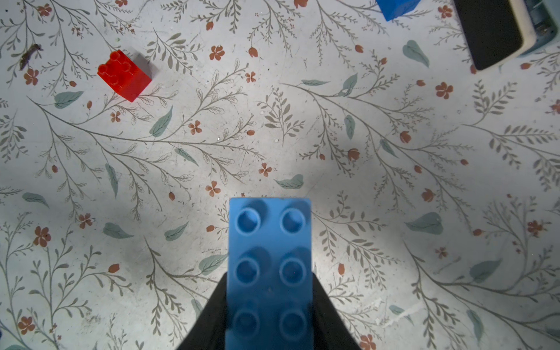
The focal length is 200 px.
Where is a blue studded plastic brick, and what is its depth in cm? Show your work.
Position in the image: (269, 263)
Edges: (227, 274), (311, 274)
Size in pixels = 311 - 227 = 84 px
True size: about 2.8 cm
Distance = focal length * true size / size in pixels = 200 * 2.8 / 84 = 6.7 cm
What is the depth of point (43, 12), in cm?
22.1
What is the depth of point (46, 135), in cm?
20.9
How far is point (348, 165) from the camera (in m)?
0.192
